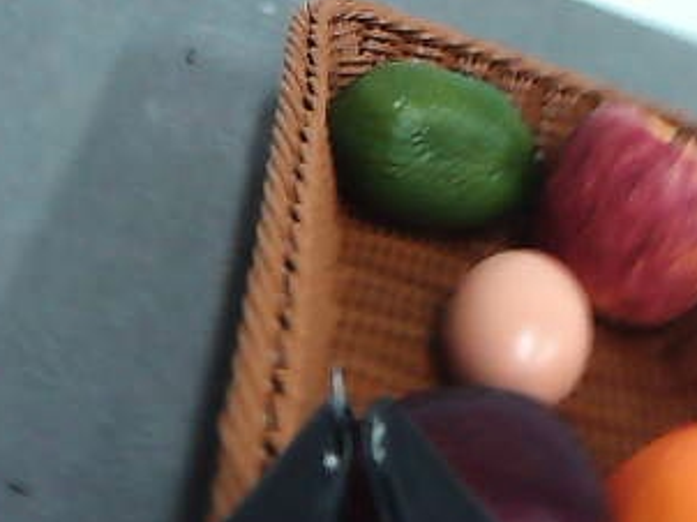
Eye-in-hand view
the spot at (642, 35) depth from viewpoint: 72.9cm
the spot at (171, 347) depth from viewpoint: 31.3cm
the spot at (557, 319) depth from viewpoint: 30.7cm
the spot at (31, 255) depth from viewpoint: 32.3cm
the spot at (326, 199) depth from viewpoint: 33.2cm
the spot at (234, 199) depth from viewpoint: 38.4cm
